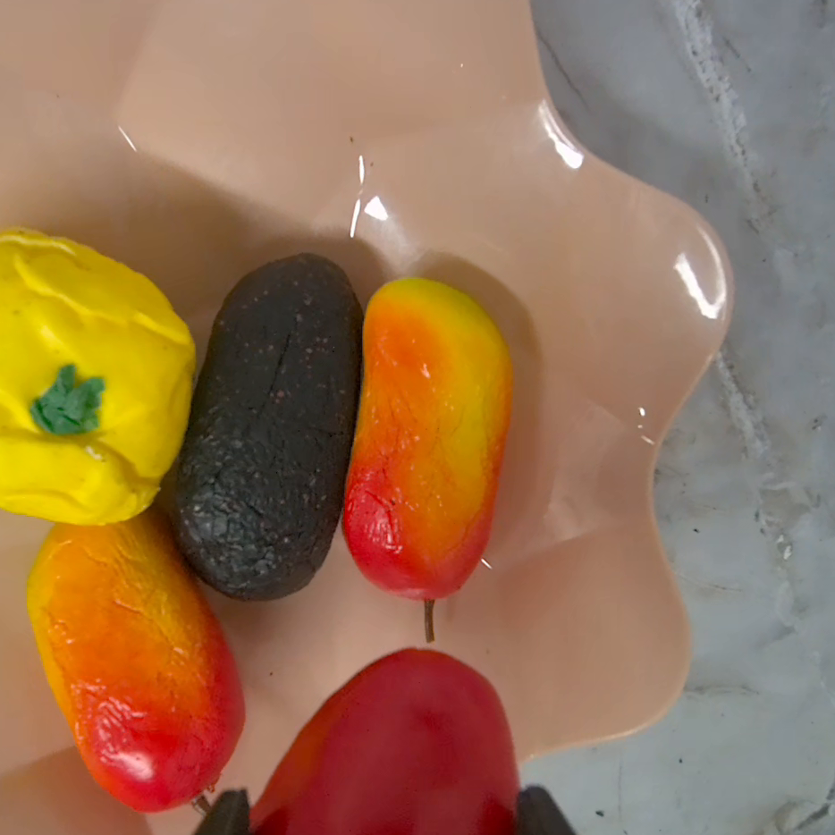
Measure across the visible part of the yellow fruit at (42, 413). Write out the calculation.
Actual span ≈ 5.5 cm
Edge pixels: (18, 512), (84, 246)
Span in the image = √((84 − 18)² + (512 − 246)²) = 274 px
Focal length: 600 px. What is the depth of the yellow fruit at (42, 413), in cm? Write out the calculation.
Distance from the camera = focal length × actual span ÷ span in the image = 600 × 5.5 ÷ 274 = 12.0 cm
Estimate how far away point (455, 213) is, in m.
0.171
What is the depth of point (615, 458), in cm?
16.9
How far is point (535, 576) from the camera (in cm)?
18.8
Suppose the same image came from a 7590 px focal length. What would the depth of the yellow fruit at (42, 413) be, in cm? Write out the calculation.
Distance from the camera = focal length × actual span ÷ span in the image = 7590 × 5.5 ÷ 274 = 152.4 cm
